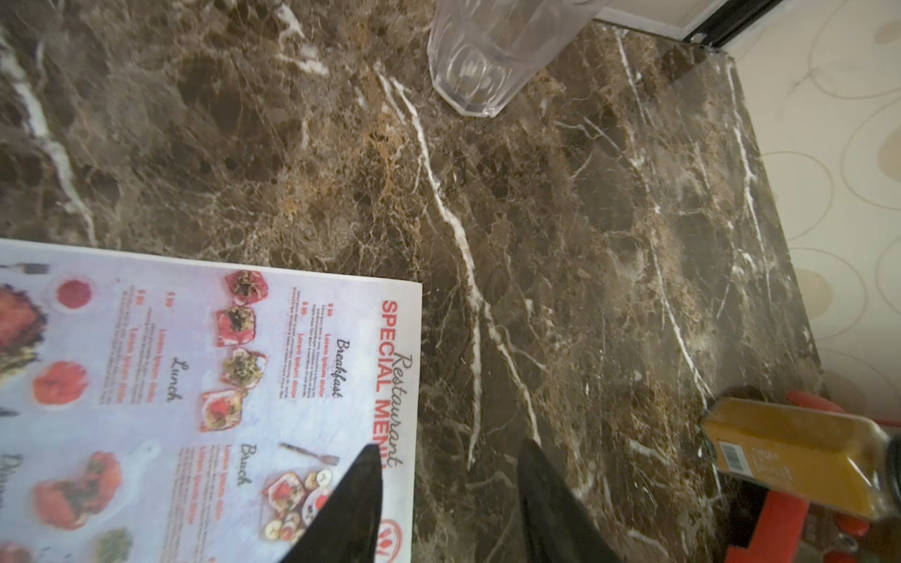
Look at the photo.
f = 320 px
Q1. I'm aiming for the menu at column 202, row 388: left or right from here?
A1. left

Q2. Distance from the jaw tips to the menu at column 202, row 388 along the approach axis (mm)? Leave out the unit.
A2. 44

